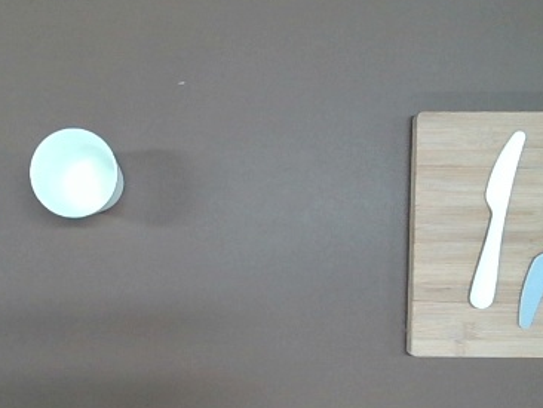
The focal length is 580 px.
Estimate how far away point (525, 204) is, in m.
0.554
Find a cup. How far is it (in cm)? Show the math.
Position in the image: (76, 175)
Edge pixels: (60, 130), (88, 215)
Apparent size = sqrt((88 - 60)^2 + (215 - 130)^2) = 89 px
Real size: about 7.9 cm
Distance = focal length * real size / apparent size = 580 * 7.9 / 89 = 51.5 cm
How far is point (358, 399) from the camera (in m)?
0.585
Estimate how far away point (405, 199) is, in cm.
56.8
